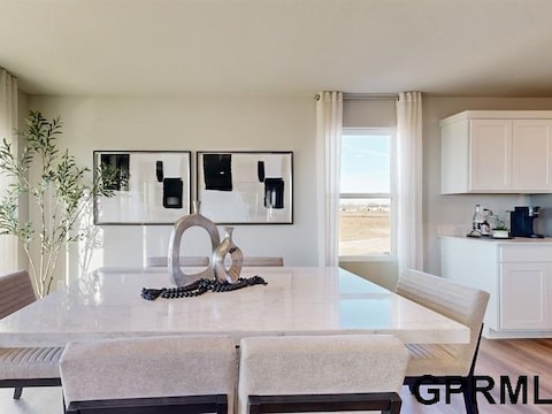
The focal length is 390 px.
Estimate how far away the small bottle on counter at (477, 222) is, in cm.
401.2
